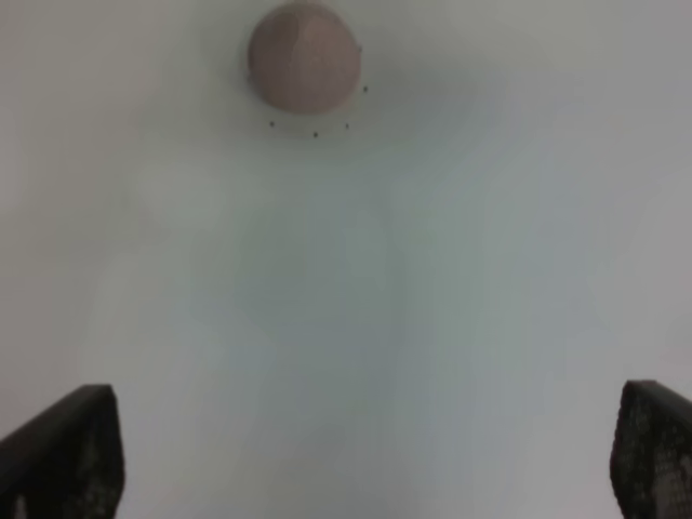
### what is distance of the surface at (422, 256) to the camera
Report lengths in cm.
34.7 cm

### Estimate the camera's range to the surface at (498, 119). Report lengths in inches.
14.4 in

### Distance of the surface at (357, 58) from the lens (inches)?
14.2 in

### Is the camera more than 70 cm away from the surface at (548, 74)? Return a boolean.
false

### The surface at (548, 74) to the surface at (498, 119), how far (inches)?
1.6 in

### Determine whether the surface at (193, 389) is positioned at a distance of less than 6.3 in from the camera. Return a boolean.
false

